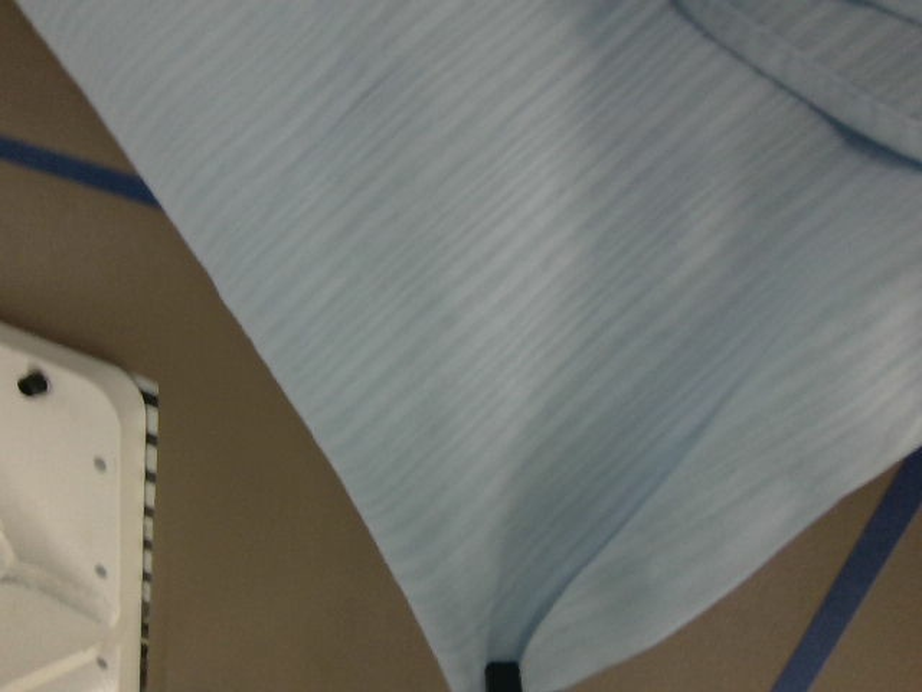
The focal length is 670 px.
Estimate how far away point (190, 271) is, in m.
0.22
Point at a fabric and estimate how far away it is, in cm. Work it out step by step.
Position in the image: (578, 291)
Opposite edges: (270, 364), (745, 64)
Size in the image = √((745 − 270)² + (364 − 64)²) = 562 px
Physical size ≈ 15.2 cm
Depth = focal length × physical size / size in the image = 670 × 15.2 / 562 = 18.1 cm
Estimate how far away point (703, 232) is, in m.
0.17
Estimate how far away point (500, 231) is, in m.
0.18
